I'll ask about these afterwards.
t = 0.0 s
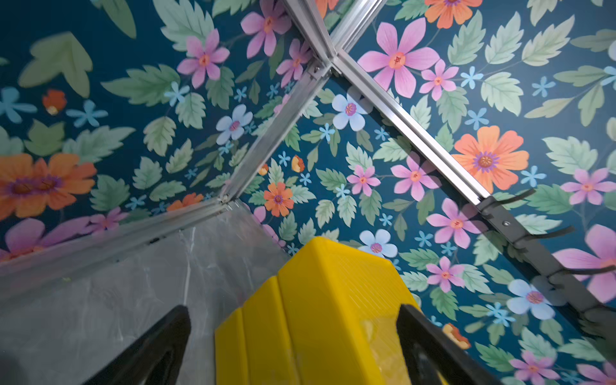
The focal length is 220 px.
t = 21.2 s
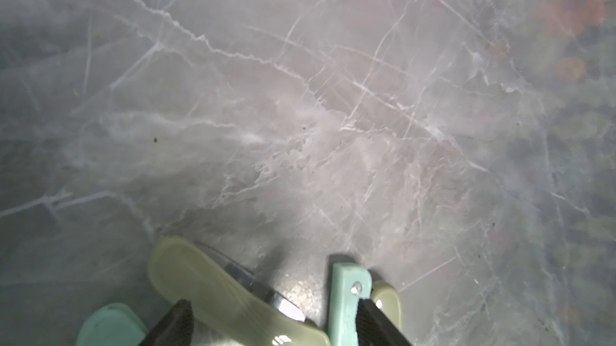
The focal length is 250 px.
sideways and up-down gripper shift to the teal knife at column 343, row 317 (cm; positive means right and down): (+3, +4)
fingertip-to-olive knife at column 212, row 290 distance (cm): 4
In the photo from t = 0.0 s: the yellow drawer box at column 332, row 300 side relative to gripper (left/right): right
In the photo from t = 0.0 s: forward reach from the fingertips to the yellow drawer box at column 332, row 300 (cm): 8
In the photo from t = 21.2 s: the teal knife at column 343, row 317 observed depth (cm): 13
